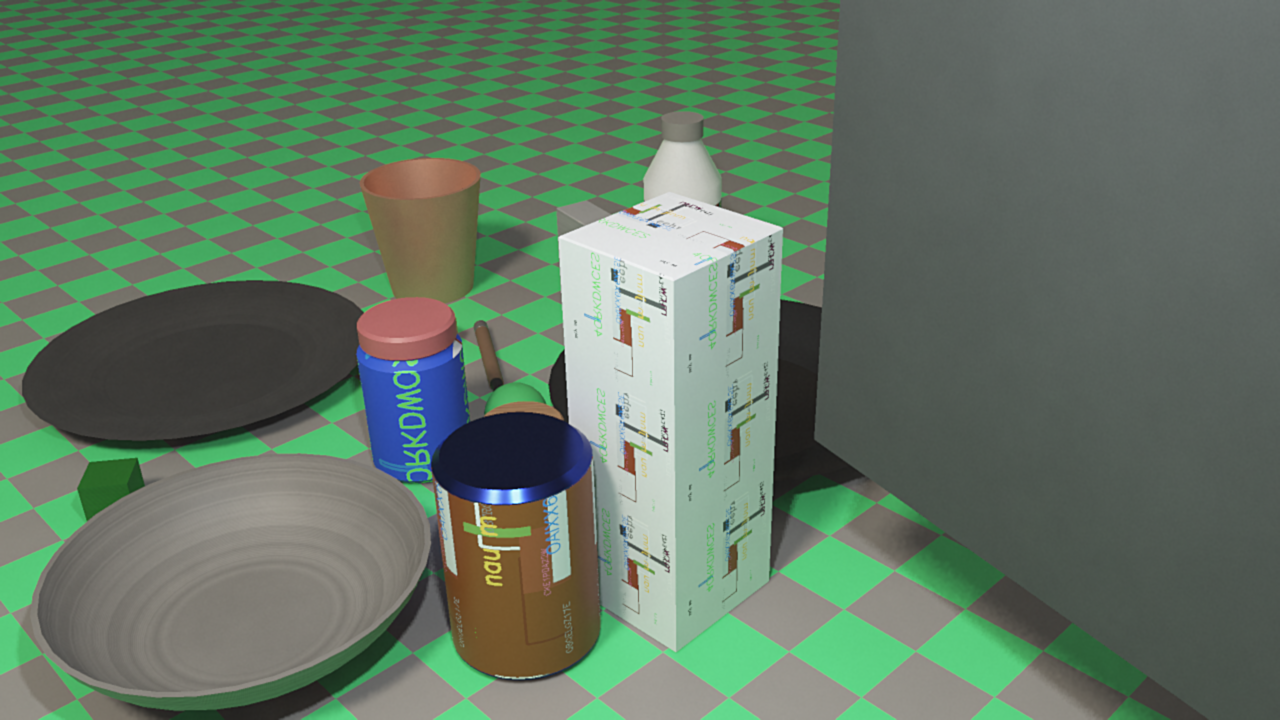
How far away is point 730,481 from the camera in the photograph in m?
0.57

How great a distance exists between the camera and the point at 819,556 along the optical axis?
653mm

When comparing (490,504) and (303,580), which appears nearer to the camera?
(490,504)

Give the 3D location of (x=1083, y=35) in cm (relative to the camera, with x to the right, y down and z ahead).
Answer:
(13.5, -9.9, 36.6)

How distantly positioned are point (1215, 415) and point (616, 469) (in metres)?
0.28

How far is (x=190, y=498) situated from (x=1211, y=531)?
0.51m

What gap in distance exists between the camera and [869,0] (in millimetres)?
441

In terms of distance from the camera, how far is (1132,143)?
36.1 cm

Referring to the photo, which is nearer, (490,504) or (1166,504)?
(1166,504)

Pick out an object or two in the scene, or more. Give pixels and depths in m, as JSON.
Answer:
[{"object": "bowl", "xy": [232, 581], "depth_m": 0.638}, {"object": "plate", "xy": [194, 360], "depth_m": 0.854}]

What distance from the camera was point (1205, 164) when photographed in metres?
0.34

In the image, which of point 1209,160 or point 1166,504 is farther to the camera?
point 1166,504

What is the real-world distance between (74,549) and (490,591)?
0.23m

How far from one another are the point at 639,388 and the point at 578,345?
1.55 inches

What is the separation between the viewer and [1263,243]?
0.33m

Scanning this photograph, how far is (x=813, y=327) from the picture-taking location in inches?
33.53

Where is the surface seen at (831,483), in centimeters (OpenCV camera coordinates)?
(11.3, 7.3, 71.3)

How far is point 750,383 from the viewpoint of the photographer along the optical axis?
559mm
